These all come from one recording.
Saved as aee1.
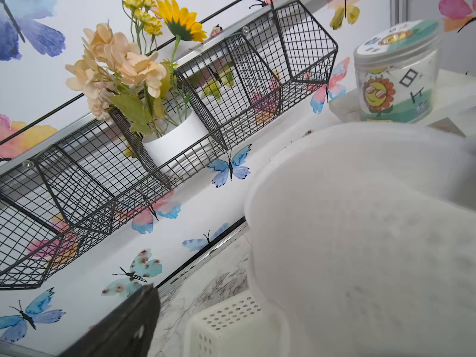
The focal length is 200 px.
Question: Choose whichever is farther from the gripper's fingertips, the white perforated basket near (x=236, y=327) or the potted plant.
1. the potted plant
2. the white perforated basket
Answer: 2. the white perforated basket

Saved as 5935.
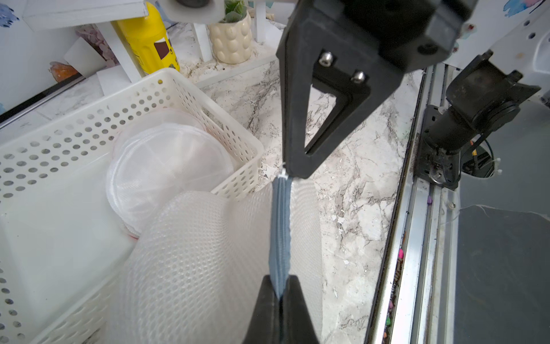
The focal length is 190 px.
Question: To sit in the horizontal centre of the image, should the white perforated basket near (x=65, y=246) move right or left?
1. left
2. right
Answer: 2. right

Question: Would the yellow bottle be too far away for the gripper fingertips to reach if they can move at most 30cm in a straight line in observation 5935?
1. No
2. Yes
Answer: 2. Yes

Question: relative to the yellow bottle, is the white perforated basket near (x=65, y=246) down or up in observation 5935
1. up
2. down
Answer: 2. down

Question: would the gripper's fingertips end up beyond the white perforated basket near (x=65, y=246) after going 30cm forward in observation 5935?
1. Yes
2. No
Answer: 1. Yes

